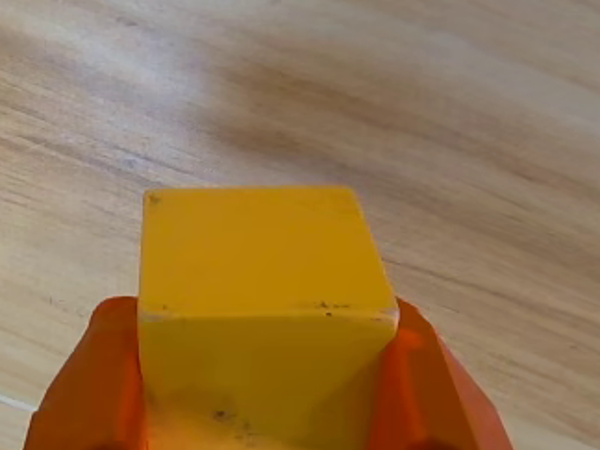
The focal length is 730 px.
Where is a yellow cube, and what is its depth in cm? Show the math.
Position in the image: (269, 313)
Edge pixels: (139, 333), (393, 333)
Apparent span = 393 - 139 = 254 px
Real span: about 4.2 cm
Distance = focal length * real span / apparent span = 730 * 4.2 / 254 = 12.1 cm
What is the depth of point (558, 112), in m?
0.194
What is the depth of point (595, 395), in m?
0.235
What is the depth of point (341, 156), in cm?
20.5
